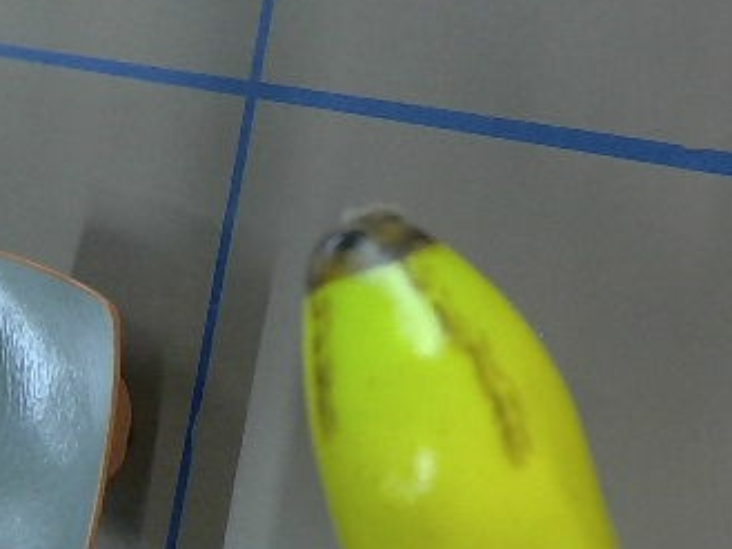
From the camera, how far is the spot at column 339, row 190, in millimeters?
It's 596 millimeters away.
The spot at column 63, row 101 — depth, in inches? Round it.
About 32 inches.
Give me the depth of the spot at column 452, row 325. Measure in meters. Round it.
The depth is 0.13 meters.
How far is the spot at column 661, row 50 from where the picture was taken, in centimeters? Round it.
Approximately 45 centimeters.
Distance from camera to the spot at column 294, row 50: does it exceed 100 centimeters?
No
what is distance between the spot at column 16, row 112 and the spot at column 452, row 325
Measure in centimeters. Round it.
It's about 79 centimeters.
